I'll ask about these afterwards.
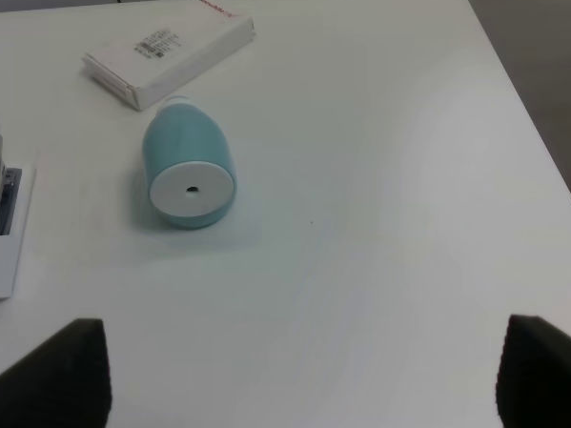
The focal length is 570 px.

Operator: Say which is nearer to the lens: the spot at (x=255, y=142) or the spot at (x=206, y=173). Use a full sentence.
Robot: Out of the spot at (x=255, y=142) and the spot at (x=206, y=173), closest to the camera is the spot at (x=206, y=173).
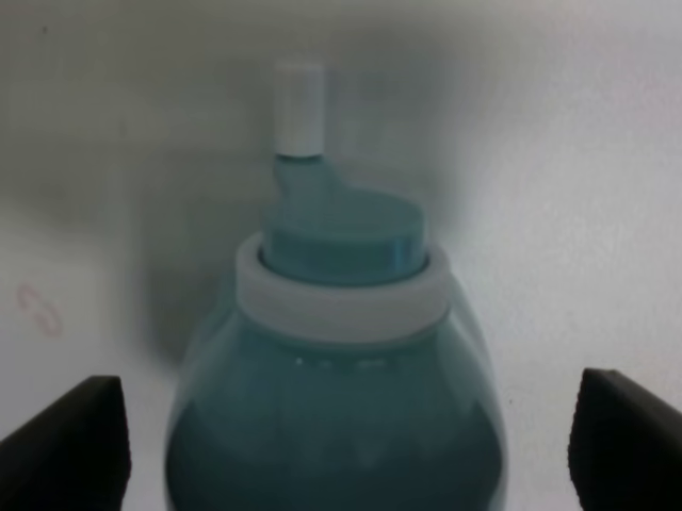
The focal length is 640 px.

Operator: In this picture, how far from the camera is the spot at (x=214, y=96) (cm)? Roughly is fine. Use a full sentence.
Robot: From where the picture was taken, the spot at (x=214, y=96) is about 15cm away.
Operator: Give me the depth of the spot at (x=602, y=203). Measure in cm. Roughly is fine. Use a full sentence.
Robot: From where the picture was taken, the spot at (x=602, y=203) is about 16cm away.
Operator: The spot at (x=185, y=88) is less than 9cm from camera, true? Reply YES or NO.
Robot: NO.
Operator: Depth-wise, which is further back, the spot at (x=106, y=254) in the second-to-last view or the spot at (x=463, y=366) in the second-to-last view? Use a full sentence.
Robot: As for the spot at (x=106, y=254) in the second-to-last view and the spot at (x=463, y=366) in the second-to-last view, the farther away is the spot at (x=106, y=254) in the second-to-last view.
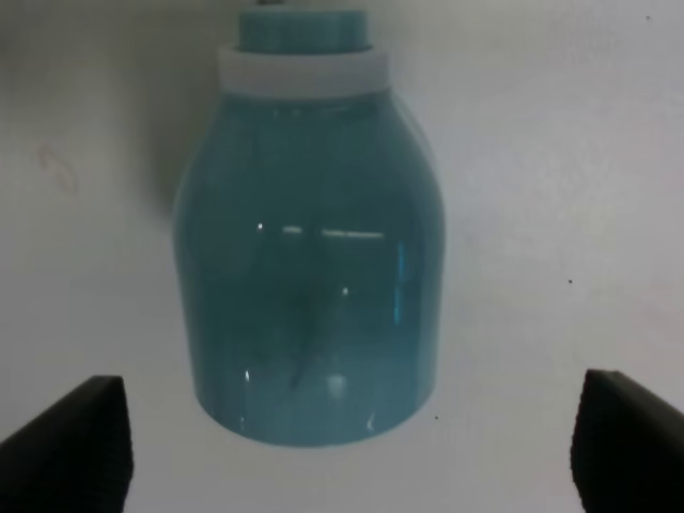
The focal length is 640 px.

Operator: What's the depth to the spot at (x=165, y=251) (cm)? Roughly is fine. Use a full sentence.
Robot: The distance from the camera to the spot at (x=165, y=251) is 21cm.
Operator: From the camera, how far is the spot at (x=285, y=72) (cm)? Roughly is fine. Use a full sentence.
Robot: The spot at (x=285, y=72) is at a depth of 19cm.
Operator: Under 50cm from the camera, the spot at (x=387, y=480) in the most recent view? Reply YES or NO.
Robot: YES.
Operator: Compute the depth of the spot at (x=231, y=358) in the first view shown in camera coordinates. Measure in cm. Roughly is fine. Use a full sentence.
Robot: From the look of it, the spot at (x=231, y=358) in the first view shown is 39cm from the camera.
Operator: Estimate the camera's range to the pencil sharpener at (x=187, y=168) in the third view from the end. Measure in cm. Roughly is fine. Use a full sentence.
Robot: The pencil sharpener at (x=187, y=168) in the third view from the end appears at a camera distance of 38cm.
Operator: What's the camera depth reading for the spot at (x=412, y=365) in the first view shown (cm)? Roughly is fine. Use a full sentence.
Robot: Relative to the camera, the spot at (x=412, y=365) in the first view shown sits at a depth of 38cm.
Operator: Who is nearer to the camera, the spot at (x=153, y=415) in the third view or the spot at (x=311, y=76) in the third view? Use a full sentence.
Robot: Between the spot at (x=153, y=415) in the third view and the spot at (x=311, y=76) in the third view, the one more in the foreground is the spot at (x=311, y=76) in the third view.
